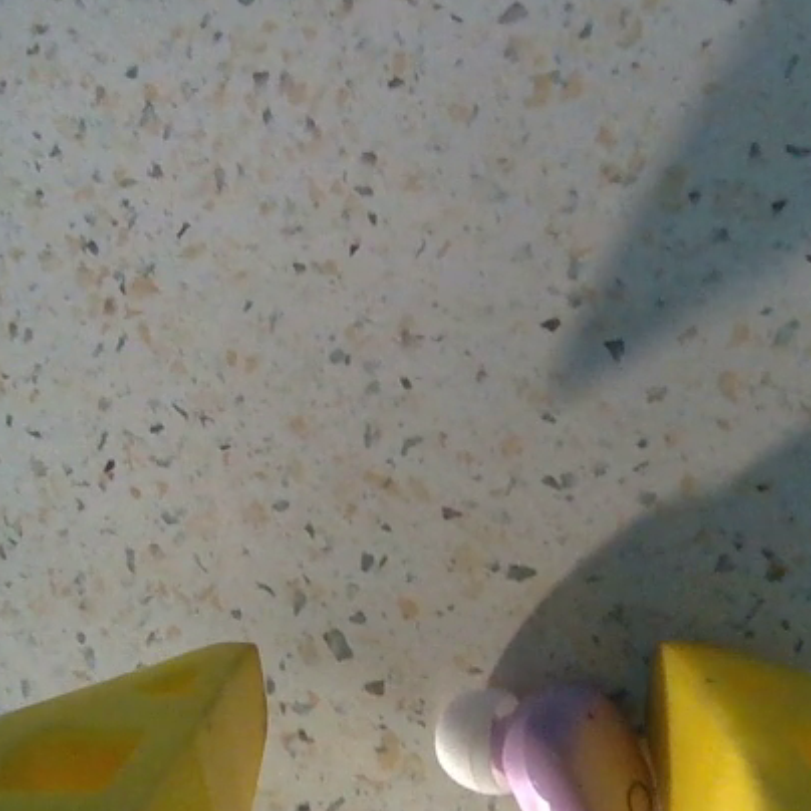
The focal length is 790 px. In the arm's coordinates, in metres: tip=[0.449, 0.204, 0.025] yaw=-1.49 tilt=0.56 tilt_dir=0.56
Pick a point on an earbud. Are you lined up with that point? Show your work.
Earbud: pixel (557, 749)
Where the gripper would land: (476, 656)
Gap right in the picture ≈ 0.011 m
Gap up in the picture ≈ -0.007 m
Picture right, in the arm's axes = (cos(yaw), sin(yaw)) = (cos(-1.49), sin(-1.49)) = (0.081, -0.997)
Picture up, in the arm's axes = (-sin(yaw), cos(yaw)) = (0.997, 0.081)
Move = gap right * picture right + gap up * picture up = 0.011 * (0.081, -0.997) + (-0.007) * (0.997, 0.081) = (-0.006, -0.012) m
Target = tip + move = (0.449, 0.204) + (-0.006, -0.012) = (0.443, 0.192) m
Length of the move = sqrt((-0.006)^2 + (-0.012)^2) = 0.013 m
Lined up (within 0.02 m)? 0.013 < 0.02, so yes
